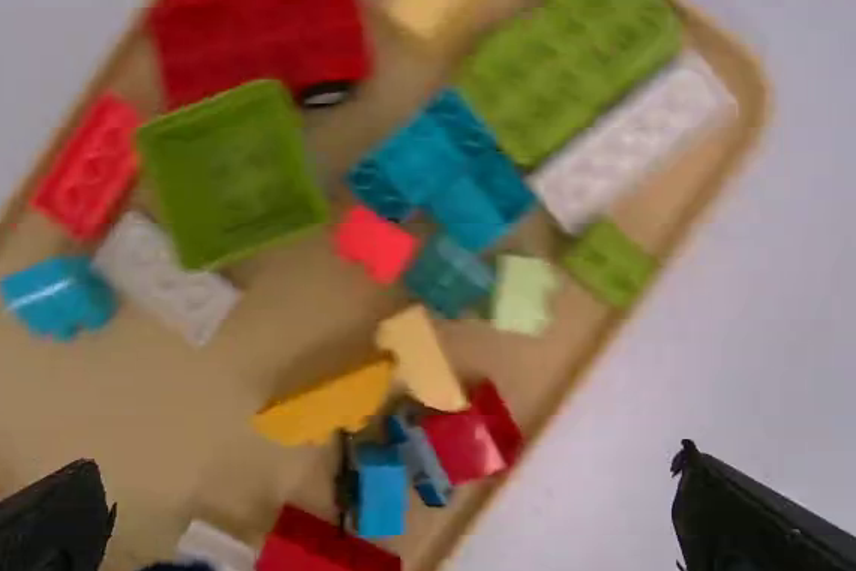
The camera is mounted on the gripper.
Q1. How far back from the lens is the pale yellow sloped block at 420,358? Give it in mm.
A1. 247

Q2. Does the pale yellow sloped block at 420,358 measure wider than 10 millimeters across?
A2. yes

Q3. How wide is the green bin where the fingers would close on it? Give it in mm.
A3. 65

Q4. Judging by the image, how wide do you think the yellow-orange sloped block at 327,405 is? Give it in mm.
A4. 22

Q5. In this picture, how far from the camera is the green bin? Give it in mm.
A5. 242

